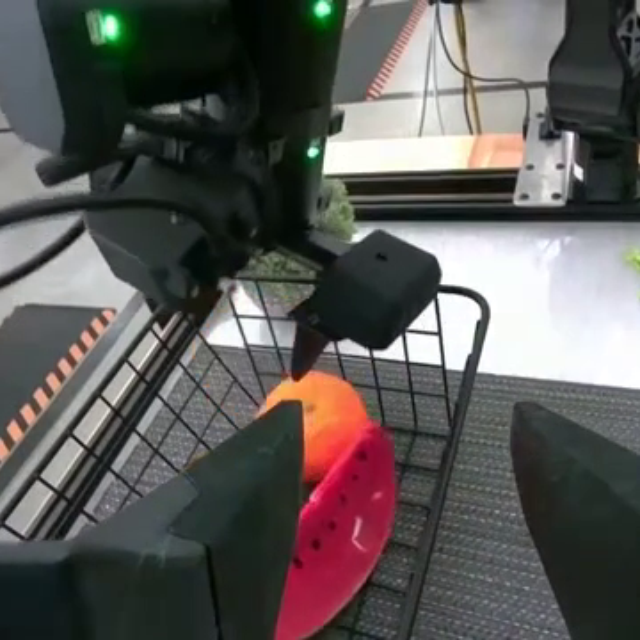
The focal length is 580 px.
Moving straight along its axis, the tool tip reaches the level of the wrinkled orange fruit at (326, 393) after 256 millimetres.
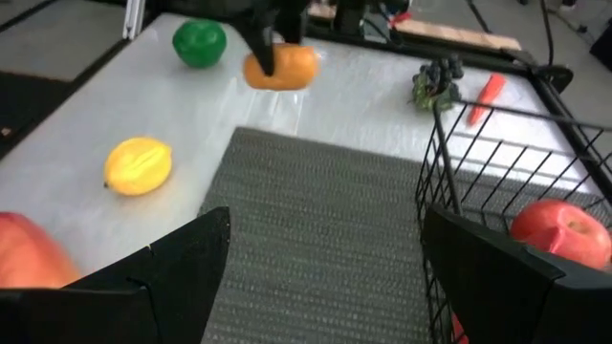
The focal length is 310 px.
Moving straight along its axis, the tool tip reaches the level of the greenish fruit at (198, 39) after 393 millimetres.
